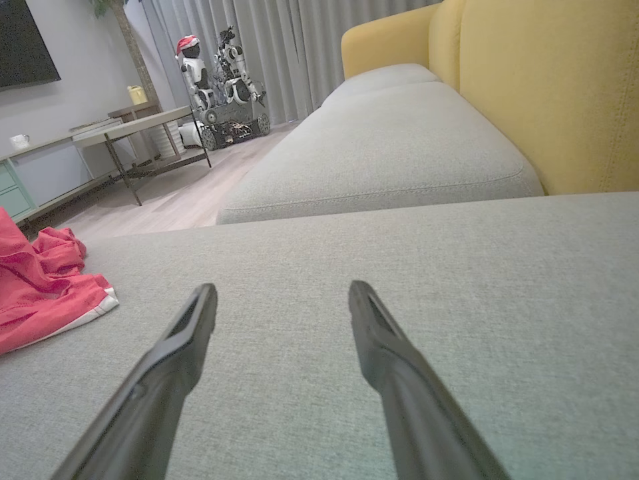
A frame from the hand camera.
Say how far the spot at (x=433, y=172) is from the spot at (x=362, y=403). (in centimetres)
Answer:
About 45 cm.
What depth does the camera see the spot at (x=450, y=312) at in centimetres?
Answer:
About 21 cm.
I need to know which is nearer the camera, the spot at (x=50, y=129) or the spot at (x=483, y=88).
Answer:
The spot at (x=483, y=88).
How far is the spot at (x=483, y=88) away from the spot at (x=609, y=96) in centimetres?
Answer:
About 61 cm.
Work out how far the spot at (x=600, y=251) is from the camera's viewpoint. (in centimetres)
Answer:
About 24 cm.
